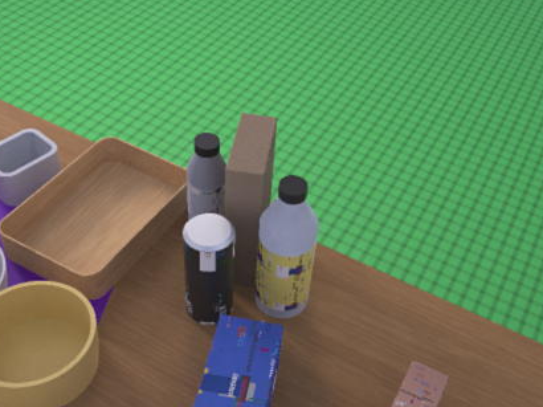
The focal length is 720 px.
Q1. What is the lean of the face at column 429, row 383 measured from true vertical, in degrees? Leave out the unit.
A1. 90

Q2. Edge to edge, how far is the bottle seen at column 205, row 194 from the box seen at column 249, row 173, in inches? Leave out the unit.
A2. 0.6

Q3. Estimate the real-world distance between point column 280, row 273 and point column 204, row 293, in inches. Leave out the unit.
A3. 3.3

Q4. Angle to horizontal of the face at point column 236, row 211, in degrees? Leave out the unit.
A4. 90

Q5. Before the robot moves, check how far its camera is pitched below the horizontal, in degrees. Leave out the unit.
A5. 45

